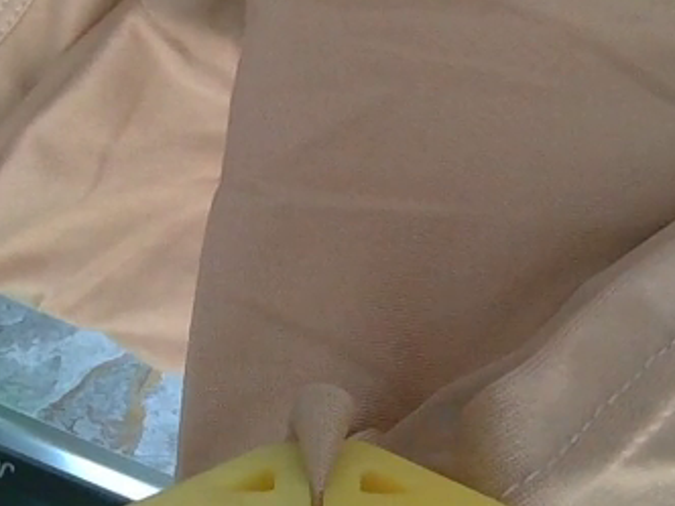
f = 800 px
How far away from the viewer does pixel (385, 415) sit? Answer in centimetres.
13.0 centimetres
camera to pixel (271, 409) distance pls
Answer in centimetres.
13.0 centimetres
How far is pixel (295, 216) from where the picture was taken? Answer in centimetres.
14.0 centimetres
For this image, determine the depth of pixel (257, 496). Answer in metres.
0.078 metres
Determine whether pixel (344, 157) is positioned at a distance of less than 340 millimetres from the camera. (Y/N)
Y
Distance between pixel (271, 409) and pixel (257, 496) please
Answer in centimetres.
5.2 centimetres
